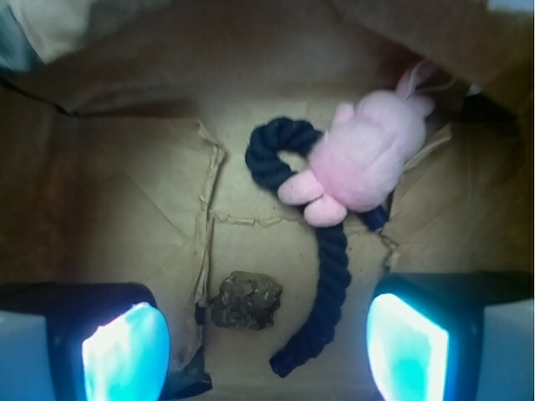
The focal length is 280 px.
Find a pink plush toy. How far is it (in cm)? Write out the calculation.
Location: (357, 160)
Endpoints: (333, 117), (402, 166)
Size in pixels = √((402 − 333)² + (166 − 117)²) = 85 px
Real size ≈ 3.8 cm
Distance = focal length × real size ÷ size in pixels = 280 × 3.8 ÷ 85 = 12.5 cm
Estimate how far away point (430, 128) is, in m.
0.15
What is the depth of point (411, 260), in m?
0.16
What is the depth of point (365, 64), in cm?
14.7
